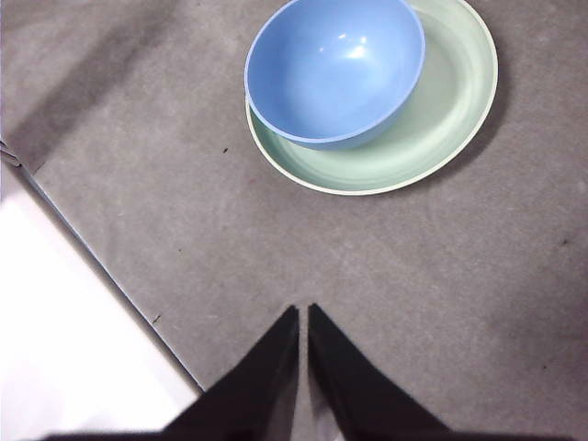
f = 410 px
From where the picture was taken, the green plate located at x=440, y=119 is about 32 cm away.
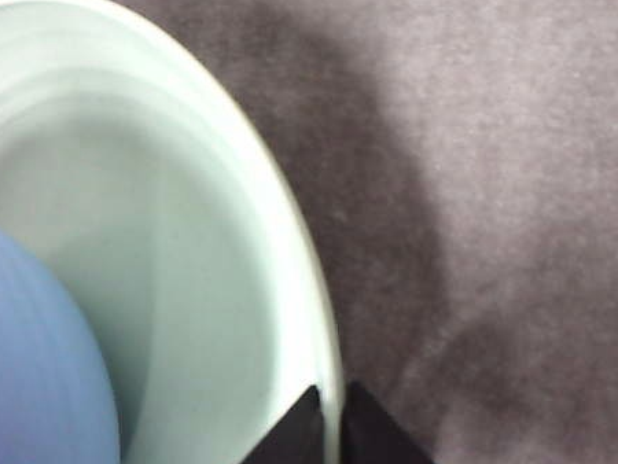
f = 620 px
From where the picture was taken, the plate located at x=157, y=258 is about 15 cm away.
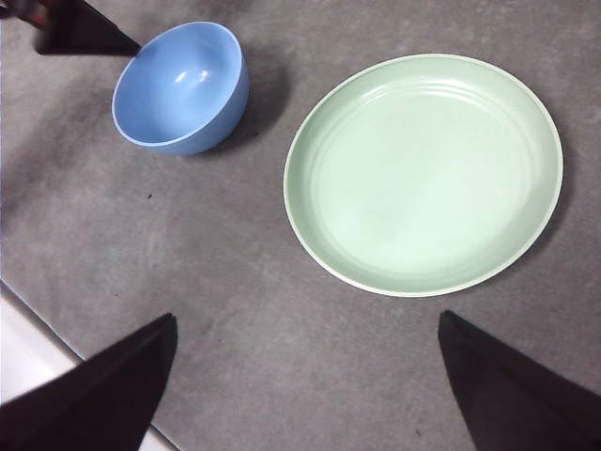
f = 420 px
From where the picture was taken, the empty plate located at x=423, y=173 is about 33 cm away.
